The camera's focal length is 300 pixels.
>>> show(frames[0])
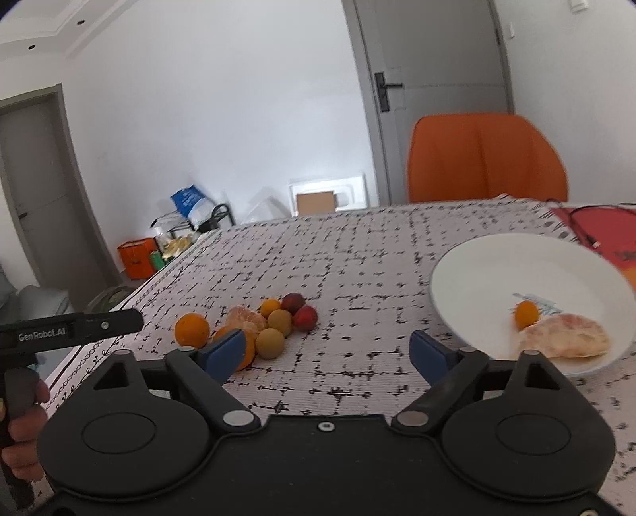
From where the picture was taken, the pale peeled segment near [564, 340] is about 165 millimeters away.
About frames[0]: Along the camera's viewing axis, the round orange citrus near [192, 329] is 265 millimeters out.
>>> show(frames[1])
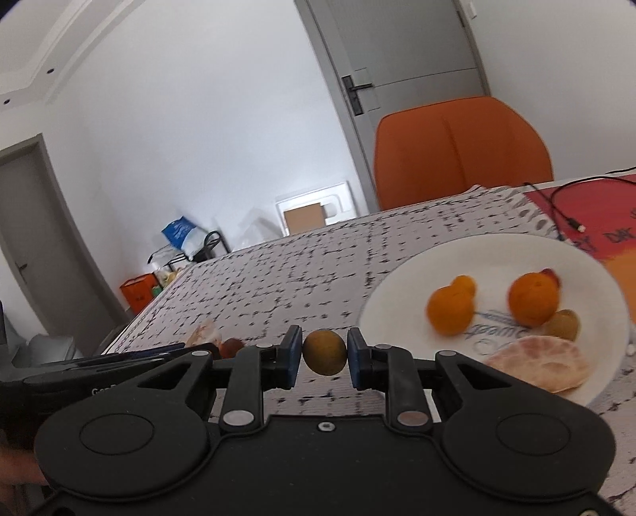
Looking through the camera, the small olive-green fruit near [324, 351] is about 123 millimeters away.
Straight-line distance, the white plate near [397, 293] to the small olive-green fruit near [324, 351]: 136 millimeters.
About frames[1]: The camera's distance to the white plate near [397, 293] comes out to 243 millimeters.
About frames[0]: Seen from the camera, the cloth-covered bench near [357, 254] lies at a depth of 388 millimeters.
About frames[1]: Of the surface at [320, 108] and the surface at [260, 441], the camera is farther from the surface at [320, 108].
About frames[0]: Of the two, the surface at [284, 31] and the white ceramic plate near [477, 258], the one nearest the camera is the white ceramic plate near [477, 258].
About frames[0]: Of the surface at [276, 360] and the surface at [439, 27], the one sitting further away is the surface at [439, 27].
